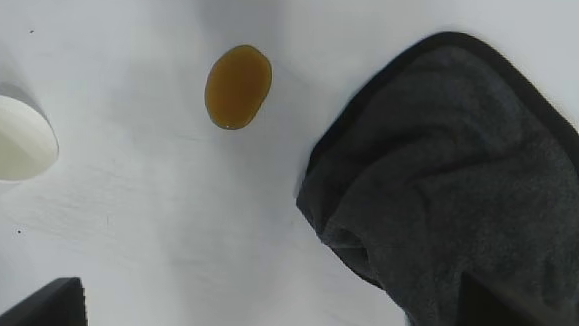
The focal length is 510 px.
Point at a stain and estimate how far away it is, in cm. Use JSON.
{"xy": [240, 77], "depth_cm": 32.0}
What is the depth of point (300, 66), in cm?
30.6
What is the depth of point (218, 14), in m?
0.33
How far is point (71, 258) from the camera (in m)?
0.38
